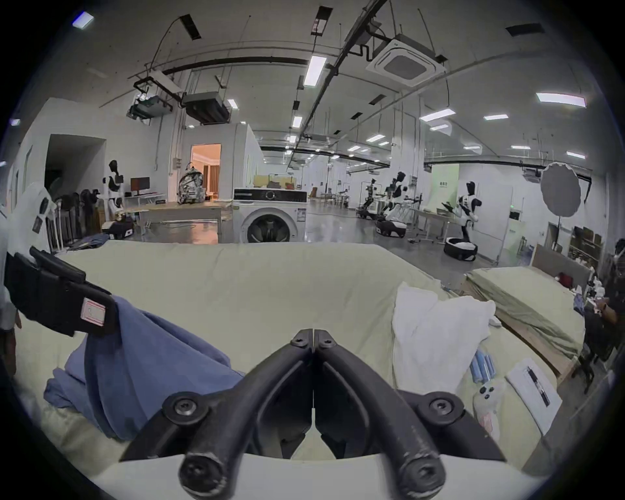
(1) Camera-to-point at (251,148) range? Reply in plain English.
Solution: Maybe 20.4 feet.
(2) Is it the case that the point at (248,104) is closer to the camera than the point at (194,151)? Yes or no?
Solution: no
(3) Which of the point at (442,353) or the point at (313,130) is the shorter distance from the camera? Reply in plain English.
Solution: The point at (442,353) is nearer.
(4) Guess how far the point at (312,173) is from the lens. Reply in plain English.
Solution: Estimated at 23.8 feet.
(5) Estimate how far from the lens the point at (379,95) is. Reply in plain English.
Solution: It's roughly 17.5 feet from the lens.
